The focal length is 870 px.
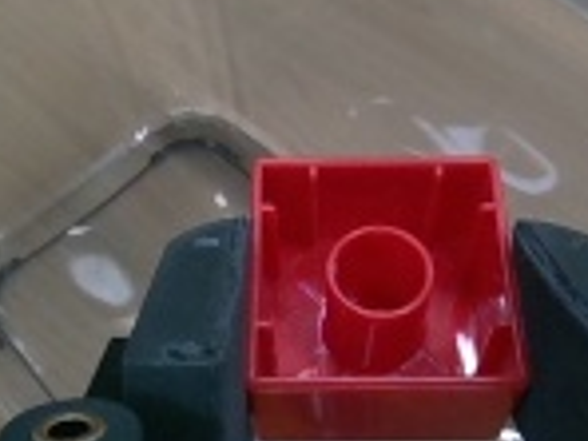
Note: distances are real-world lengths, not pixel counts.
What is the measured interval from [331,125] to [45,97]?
99 mm

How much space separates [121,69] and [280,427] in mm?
233

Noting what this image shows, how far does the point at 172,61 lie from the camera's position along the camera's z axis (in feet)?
1.050

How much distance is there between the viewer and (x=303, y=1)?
0.256 meters

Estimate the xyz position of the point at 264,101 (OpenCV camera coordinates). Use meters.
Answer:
(-0.011, -0.044, 0.324)

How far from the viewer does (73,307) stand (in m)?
0.288

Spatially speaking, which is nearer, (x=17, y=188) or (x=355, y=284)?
(x=355, y=284)

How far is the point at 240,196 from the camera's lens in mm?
306

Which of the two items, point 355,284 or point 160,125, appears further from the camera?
point 160,125

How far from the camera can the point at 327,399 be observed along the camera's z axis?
9.4 cm

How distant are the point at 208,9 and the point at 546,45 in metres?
0.148

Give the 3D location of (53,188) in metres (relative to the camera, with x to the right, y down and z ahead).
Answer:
(-0.087, -0.011, 0.316)

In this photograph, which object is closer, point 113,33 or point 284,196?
point 284,196

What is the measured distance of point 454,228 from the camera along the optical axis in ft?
0.398

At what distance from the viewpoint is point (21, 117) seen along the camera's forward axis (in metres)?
0.296

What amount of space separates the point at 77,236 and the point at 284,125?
0.084m

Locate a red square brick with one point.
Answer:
[387, 299]

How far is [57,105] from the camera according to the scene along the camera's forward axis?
0.302 m
